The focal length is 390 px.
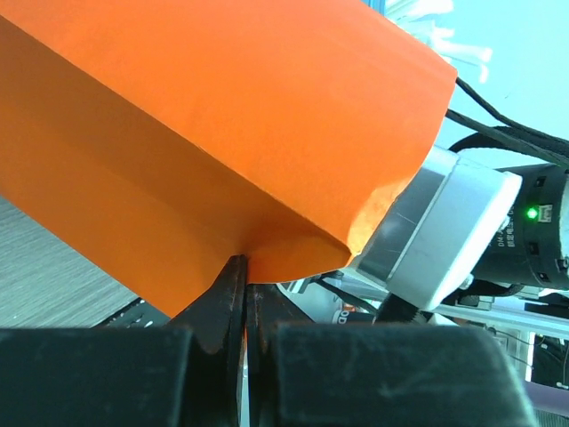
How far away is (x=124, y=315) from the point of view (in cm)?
37.3

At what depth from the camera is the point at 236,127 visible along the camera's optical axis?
107 mm

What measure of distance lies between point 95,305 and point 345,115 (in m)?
0.322

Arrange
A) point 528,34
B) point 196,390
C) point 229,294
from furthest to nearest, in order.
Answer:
point 528,34, point 229,294, point 196,390

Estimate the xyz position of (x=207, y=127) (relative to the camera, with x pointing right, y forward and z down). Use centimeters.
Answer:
(-2.1, 10.5, -2.4)

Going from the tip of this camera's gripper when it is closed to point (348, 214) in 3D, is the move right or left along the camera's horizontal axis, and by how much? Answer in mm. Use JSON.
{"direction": "right", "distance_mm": 33}

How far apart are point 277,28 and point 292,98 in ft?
0.079

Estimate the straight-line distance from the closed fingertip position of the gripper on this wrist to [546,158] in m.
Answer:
0.136

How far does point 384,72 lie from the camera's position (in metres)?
0.119

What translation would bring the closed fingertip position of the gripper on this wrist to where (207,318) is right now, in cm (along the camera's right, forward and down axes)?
(-0.1, -6.5, 0.4)

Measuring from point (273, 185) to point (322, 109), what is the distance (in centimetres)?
2.7

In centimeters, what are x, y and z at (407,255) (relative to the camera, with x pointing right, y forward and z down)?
(3.4, 11.0, 1.2)

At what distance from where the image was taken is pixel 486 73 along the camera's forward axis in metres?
0.680

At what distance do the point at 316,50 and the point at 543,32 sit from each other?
0.702 metres

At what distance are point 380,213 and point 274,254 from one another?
1.36 inches

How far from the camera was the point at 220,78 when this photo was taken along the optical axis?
0.359 ft

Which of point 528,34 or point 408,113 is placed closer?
point 408,113

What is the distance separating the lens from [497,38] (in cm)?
67.2

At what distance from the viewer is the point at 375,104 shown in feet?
0.374

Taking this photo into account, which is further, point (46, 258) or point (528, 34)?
point (528, 34)

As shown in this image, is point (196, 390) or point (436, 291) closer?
point (196, 390)

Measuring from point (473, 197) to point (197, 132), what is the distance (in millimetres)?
76

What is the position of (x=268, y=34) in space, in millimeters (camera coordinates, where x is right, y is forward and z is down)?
(-5, 115, -54)

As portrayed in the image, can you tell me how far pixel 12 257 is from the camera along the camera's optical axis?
0.272 metres

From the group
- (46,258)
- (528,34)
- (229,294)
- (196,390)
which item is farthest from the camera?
(528,34)

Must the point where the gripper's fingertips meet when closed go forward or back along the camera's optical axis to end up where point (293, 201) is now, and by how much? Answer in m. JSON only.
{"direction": "back", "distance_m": 0.044}

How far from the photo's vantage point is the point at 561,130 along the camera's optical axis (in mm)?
679
